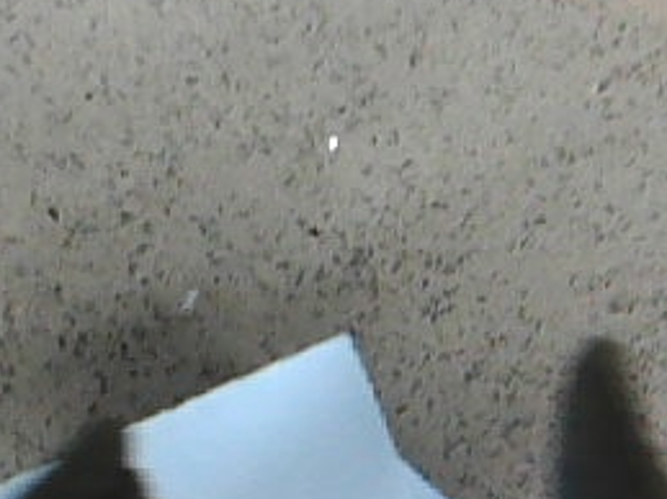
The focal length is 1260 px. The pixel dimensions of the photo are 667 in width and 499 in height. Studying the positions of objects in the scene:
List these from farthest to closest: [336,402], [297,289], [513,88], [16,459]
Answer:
[513,88] > [297,289] > [16,459] > [336,402]

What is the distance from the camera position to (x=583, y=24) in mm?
331

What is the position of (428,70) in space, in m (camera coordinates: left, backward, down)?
(-0.024, -0.320, -0.046)

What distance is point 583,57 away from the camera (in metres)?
0.329

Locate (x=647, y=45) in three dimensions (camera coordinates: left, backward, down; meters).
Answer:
(-0.084, -0.333, -0.055)

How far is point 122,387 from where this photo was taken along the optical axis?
0.946ft

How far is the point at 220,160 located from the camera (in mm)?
305

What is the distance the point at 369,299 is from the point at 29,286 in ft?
0.259

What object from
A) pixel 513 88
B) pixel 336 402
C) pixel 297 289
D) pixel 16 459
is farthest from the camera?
pixel 513 88

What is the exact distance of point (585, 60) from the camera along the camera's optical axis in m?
0.329

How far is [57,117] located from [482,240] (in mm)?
107

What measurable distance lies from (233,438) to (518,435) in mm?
145

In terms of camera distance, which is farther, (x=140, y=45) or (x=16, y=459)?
(x=140, y=45)

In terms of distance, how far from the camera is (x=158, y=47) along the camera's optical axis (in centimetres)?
30.9

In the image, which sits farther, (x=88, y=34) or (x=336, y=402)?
(x=88, y=34)

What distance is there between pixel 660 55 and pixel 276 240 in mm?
116

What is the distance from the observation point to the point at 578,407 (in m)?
0.116

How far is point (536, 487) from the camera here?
0.301 m

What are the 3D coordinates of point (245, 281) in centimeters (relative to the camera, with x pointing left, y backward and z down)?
(2.1, -29.9, 0.8)

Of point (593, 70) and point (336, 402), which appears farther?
point (593, 70)

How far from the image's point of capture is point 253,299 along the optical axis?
299 millimetres

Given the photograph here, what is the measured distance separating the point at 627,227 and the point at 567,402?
204 mm
